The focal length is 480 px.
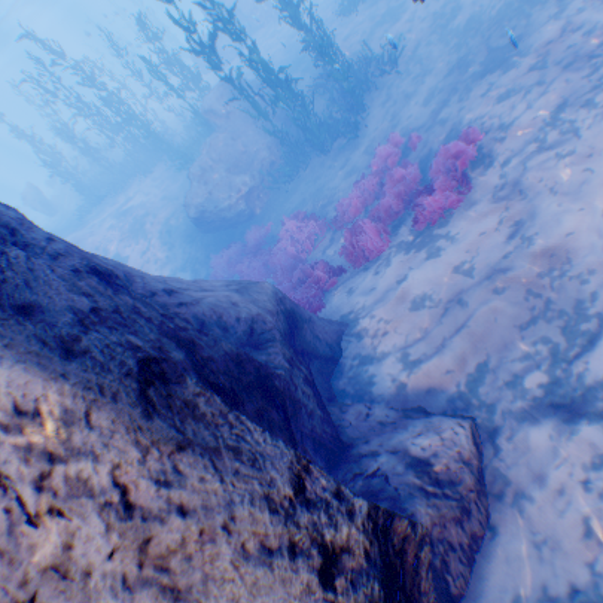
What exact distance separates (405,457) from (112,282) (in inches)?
139

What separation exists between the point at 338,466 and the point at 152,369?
2.88 metres

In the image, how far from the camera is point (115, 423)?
2.59 meters

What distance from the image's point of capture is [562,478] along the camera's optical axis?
16.6 ft

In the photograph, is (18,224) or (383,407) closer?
(18,224)

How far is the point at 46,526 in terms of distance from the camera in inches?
97.6

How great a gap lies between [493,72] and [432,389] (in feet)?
26.6

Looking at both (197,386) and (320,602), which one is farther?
(197,386)

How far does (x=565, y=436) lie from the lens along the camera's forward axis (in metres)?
5.29

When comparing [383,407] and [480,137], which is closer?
[383,407]

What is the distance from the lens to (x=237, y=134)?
59.9 ft

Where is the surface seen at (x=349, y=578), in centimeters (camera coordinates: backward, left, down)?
(-284, -27, 152)

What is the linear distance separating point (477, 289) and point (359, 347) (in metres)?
2.04

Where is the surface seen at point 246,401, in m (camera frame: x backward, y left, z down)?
(-4.56, 0.50, 0.90)

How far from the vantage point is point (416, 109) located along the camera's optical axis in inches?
498

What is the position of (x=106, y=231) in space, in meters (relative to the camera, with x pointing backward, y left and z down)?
(-22.26, 9.10, -3.37)

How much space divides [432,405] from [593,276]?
8.83ft

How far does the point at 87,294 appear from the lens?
398 centimetres

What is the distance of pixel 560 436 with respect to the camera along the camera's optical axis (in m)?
5.31

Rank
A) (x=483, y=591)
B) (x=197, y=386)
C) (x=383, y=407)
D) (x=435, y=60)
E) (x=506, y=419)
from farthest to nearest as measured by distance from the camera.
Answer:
(x=435, y=60)
(x=383, y=407)
(x=506, y=419)
(x=483, y=591)
(x=197, y=386)

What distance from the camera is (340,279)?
1039cm

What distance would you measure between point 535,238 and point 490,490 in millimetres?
3734

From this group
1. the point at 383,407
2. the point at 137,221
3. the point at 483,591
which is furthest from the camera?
the point at 137,221
